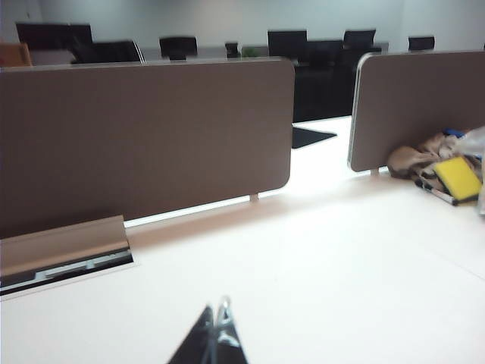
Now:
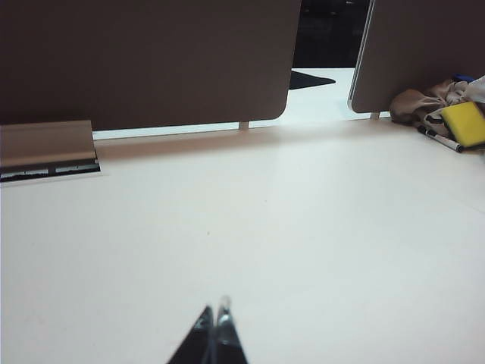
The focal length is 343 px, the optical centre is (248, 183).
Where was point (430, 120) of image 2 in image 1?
[425, 176]
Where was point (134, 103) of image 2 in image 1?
[157, 193]
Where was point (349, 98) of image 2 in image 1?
[348, 159]
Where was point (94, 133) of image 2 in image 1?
[125, 223]
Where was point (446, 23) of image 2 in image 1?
[428, 86]
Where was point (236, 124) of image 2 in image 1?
[247, 197]
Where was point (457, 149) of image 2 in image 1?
[452, 203]
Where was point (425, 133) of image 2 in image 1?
[422, 186]
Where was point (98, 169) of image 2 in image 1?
[130, 259]
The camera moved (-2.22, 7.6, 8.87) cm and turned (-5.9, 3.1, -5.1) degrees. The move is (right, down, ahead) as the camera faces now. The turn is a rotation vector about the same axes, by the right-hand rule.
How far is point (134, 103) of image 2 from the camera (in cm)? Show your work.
In image 1: (157, 193)
Lens distortion: small
Without the rotation = (157, 193) rotated by (5.9, -3.1, 5.1) degrees = (138, 148)
Disparity in y = 148 - 103 = 45 px
Pixels from centre = 148 - 183 = -35 px
Depth = (focal length * move down - pixels from centre * move ahead) / disparity = (343 * 7.6 - (-35) * 8.87) / 45 = (2606.8 - (-310.45)) / 45 = 2917.25 / 45 = 64.8 cm
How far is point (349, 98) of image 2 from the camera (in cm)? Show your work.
In image 1: (348, 159)
Lens distortion: small
Without the rotation = (348, 159) rotated by (5.9, -3.1, 5.1) degrees = (332, 132)
Disparity in y = 132 - 98 = 34 px
Pixels from centre = 132 - 183 = -51 px
Depth = (focal length * move down - pixels from centre * move ahead) / disparity = (343 * 7.6 - (-51) * 8.87) / 34 = (2606.8 - (-452.37)) / 34 = 3059.17 / 34 = 90.0 cm
